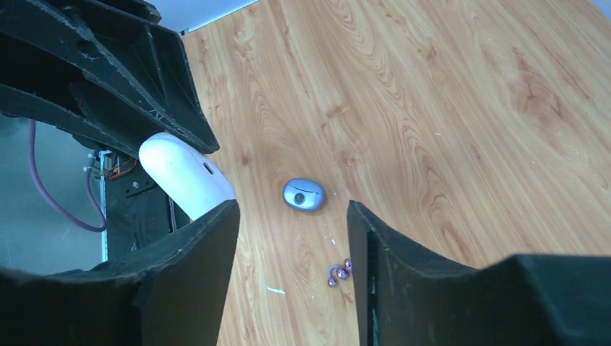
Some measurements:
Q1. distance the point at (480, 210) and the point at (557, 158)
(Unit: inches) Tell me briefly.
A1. That's roughly 5 in.

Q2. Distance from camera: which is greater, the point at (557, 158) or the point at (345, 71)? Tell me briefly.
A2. The point at (345, 71) sits farther back.

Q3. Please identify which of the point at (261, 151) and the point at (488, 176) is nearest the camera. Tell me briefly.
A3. The point at (488, 176) is closer.

